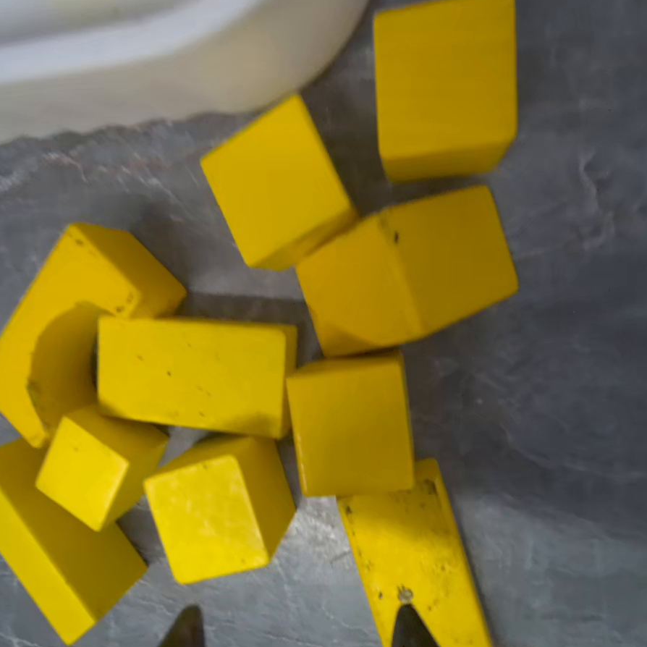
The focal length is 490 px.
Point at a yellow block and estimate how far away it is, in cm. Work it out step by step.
Location: (446, 45)
Opposite edges: (376, 87), (517, 81)
Apparent size = √((517 − 376)² + (87 − 81)²) = 141 px
True size ≈ 3.0 cm
Depth = focal length × true size ÷ apparent size = 490 × 3.0 ÷ 141 = 10.4 cm
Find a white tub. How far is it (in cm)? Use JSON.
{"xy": [118, 42], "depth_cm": 8.5}
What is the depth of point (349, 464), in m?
0.12
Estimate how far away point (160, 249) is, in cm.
15.9
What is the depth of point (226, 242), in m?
0.15
